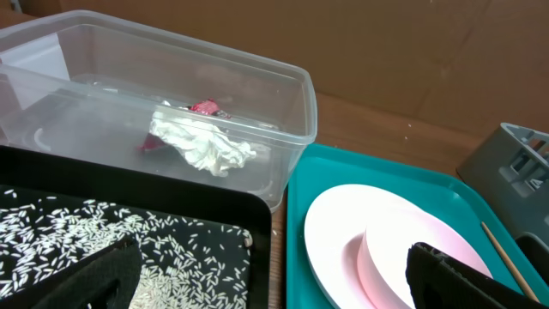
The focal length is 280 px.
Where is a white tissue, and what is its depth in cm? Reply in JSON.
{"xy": [210, 153], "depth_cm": 27.4}
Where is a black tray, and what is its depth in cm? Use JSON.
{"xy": [37, 171], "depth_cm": 24.7}
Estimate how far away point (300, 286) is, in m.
0.25
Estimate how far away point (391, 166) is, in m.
0.43
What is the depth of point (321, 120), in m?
0.52
